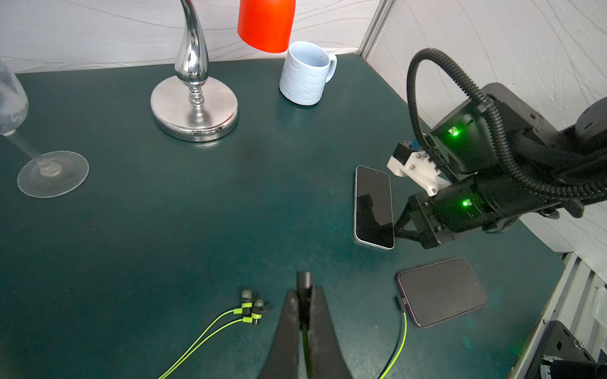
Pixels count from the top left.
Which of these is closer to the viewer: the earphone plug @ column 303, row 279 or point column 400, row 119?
Going with the earphone plug @ column 303, row 279.
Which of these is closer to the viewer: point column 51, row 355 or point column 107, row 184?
Going with point column 51, row 355.
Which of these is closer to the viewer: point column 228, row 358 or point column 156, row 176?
Going with point column 228, row 358.
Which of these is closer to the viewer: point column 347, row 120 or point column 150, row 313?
Going with point column 150, row 313.
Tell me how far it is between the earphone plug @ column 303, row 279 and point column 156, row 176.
Straight line: 31.3 cm.
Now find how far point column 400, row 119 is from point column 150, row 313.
~61.0 cm
